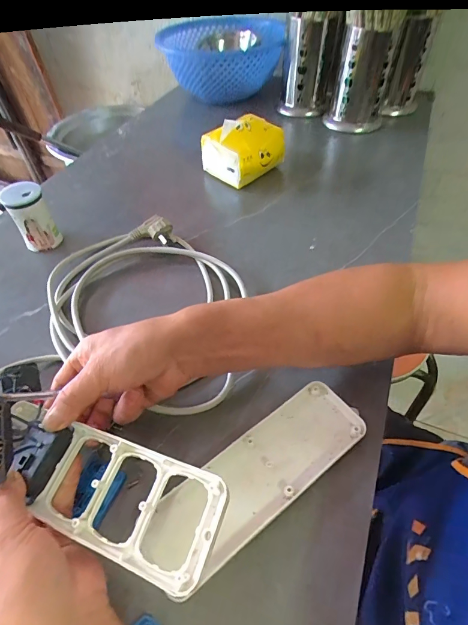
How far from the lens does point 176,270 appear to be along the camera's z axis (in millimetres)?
477

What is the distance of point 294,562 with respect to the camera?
26.7cm

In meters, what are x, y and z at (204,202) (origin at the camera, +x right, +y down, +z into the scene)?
(-0.053, -0.197, 0.647)

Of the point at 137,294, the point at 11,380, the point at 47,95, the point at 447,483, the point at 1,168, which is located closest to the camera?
the point at 11,380

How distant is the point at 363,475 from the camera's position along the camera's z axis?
30.5 cm

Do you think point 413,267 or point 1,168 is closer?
point 413,267

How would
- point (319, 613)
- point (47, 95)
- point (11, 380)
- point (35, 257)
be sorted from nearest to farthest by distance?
point (319, 613) → point (11, 380) → point (35, 257) → point (47, 95)

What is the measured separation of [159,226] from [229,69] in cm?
46.1

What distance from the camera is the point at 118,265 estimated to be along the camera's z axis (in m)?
0.473

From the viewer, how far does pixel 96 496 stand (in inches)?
10.03

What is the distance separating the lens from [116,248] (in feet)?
1.571

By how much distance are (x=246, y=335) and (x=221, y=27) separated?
0.852 m

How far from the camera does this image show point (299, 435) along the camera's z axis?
329 mm

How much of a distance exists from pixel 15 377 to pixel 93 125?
92.9cm

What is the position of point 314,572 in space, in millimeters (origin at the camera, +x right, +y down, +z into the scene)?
(59, 191, 264)

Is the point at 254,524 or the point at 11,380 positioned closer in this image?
the point at 254,524

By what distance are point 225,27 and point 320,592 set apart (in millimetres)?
1016

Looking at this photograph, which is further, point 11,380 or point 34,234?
point 34,234

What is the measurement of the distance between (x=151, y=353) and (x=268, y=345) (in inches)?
3.77

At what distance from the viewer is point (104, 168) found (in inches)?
26.38

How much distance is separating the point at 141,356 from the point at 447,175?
1140 millimetres

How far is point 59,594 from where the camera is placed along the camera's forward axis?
199 mm

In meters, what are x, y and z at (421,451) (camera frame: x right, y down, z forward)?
(0.247, 0.183, 0.474)
